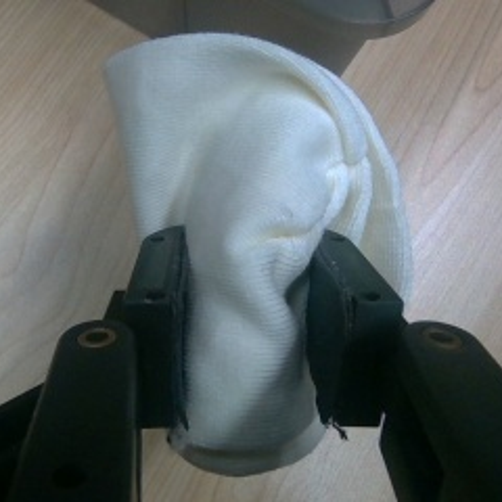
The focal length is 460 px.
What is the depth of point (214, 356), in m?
0.091
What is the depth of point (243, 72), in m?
0.098
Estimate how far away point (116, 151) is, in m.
0.187
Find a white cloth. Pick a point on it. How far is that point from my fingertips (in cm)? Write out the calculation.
Where the fingertips would meet: at (239, 281), depth ≈ 11.4 cm
White cloth: at (260, 162), depth ≈ 9.1 cm
Ahead = object depth − fingertip depth = 9.1 − 11.4 = -2.3 cm
Right of the fingertips ≈ 0.2 cm
Down from the fingertips ≈ -2.5 cm
Distance = √(ahead² + right² + down²) = √((-2.3)² + 0.2² + (-2.5)²) = 3.4 cm
